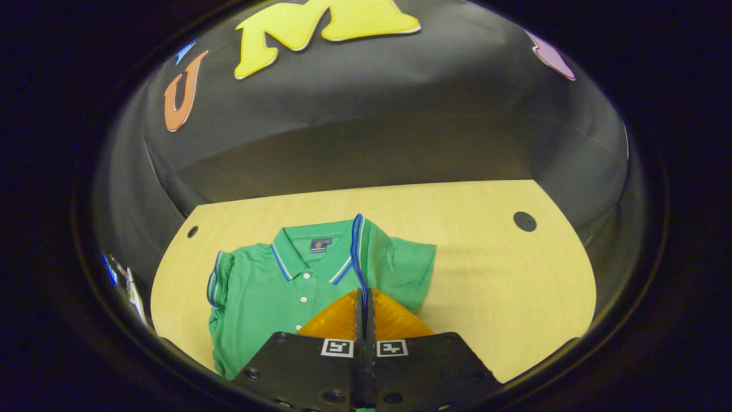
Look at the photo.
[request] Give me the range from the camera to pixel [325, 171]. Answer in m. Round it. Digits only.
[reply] 0.35
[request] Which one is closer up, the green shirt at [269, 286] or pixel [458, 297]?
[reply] pixel [458, 297]
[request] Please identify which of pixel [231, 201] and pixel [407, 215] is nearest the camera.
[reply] pixel [407, 215]
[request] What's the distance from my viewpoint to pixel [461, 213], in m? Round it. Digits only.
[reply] 0.30
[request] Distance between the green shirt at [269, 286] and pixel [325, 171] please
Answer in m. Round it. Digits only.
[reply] 0.26
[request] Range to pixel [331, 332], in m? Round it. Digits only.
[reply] 0.07
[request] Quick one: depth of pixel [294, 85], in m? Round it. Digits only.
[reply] 0.21
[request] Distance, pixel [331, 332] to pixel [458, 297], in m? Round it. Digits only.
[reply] 0.19
